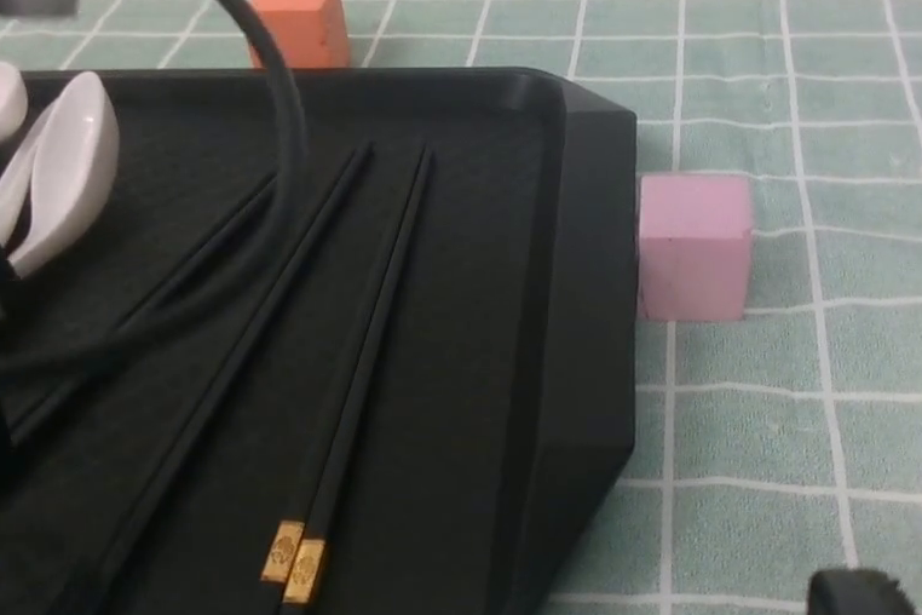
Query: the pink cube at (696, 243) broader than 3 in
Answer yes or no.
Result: No.
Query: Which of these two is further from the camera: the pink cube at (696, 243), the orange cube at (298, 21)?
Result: The orange cube.
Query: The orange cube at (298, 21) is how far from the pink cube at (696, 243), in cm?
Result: 23.3 cm.
